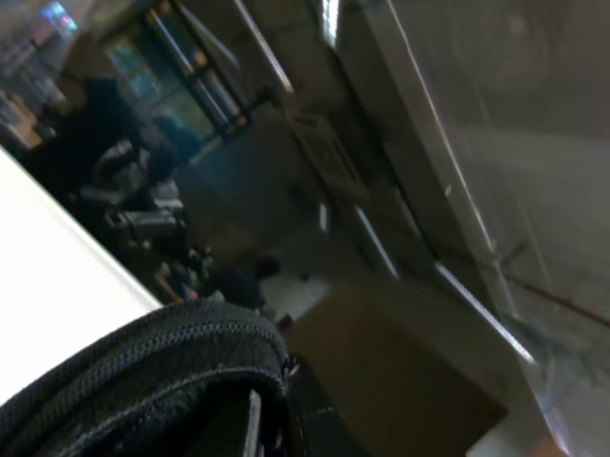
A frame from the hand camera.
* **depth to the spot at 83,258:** 42.5 centimeters
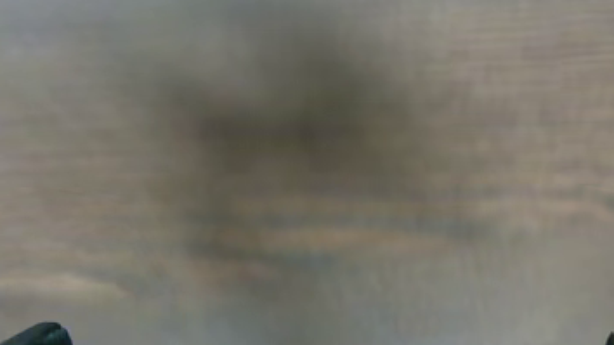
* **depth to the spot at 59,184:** 29.2 centimeters
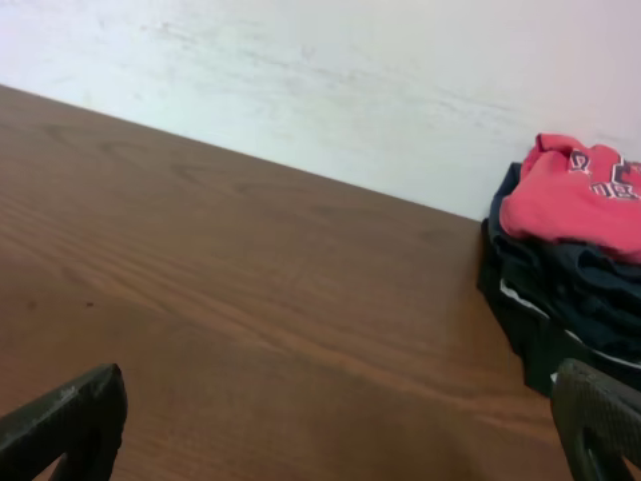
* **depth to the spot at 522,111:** 52.2 centimeters
